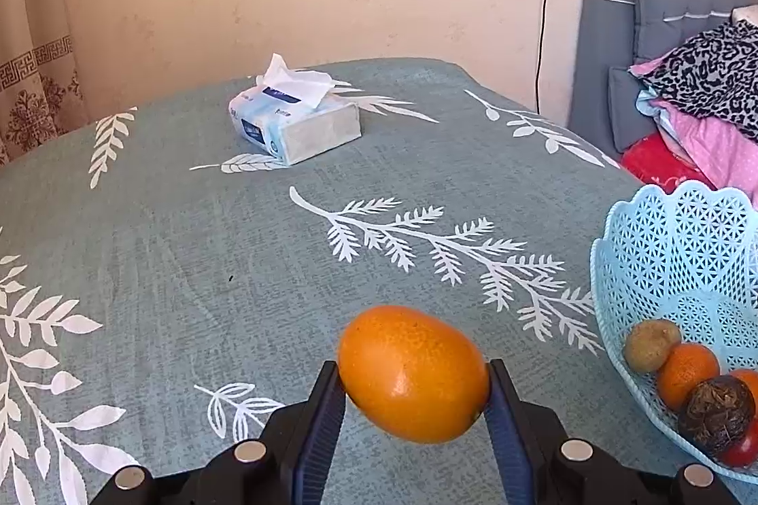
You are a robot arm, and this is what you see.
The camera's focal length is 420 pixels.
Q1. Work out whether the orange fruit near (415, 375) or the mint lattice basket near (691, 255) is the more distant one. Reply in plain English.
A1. Probably the mint lattice basket.

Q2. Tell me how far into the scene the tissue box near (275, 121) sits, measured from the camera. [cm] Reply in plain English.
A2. The tissue box near (275, 121) sits about 36.2 cm away.

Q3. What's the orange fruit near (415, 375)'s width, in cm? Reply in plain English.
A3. Best guess: 4.3 cm.

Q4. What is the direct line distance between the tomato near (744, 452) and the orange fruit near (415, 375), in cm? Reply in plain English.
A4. Straight line: 16.8 cm.

